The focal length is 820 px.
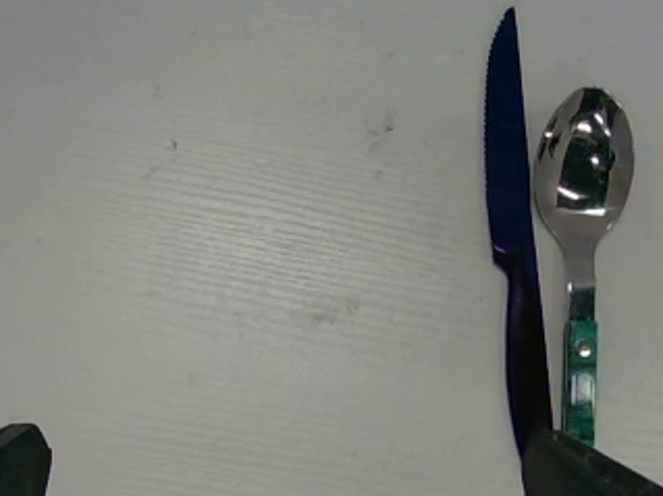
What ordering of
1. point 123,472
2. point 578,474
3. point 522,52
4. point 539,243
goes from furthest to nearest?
point 522,52, point 539,243, point 123,472, point 578,474

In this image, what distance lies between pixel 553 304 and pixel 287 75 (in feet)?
0.506

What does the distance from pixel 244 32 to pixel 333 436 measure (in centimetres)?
18.6

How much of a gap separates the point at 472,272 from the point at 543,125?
7.3cm

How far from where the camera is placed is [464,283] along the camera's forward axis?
13.79 inches

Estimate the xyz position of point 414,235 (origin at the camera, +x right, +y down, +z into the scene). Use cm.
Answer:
(3.6, -0.5, 35.6)

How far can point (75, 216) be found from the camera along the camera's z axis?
35.9cm

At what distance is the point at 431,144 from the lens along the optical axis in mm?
366

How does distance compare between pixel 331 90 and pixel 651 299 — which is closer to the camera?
pixel 651 299

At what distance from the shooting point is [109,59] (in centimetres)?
37.8

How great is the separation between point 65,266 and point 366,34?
0.169 metres

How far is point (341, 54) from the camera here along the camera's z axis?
0.377m

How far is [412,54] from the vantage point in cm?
37.6

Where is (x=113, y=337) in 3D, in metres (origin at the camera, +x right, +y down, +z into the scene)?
(-0.094, 0.038, 0.346)

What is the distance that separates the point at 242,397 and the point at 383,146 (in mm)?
126

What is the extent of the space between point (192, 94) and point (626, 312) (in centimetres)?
21.2

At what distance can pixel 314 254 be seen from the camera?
0.354 m

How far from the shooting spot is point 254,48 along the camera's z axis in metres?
0.378

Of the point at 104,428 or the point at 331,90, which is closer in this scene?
the point at 104,428

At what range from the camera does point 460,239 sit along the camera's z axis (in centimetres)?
35.5

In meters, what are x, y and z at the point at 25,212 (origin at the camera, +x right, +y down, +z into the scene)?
(-0.135, -0.015, 0.360)

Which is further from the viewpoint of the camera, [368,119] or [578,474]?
[368,119]

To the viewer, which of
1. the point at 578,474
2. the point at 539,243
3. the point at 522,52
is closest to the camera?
the point at 578,474
